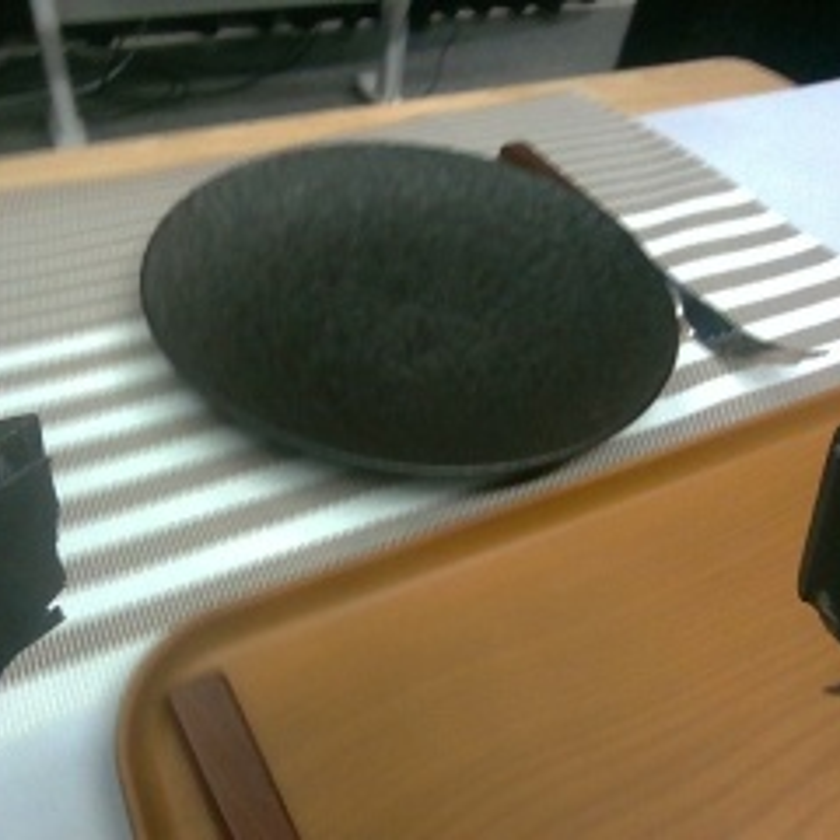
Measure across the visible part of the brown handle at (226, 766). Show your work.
True size ≈ 1.5 cm
Edge pixels: (204, 777), (261, 751)
Size in pixels = sqrt((261 - 204)^2 + (777 - 751)^2) = 63 px
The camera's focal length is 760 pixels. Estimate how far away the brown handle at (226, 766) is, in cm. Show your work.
Depth = focal length * true size / size in pixels = 760 * 1.5 / 63 = 18.1 cm
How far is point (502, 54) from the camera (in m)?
2.150
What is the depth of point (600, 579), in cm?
23.2
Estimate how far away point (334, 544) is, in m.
0.236
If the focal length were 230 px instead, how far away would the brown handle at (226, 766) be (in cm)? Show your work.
Depth = focal length * true size / size in pixels = 230 * 1.5 / 63 = 5.5 cm
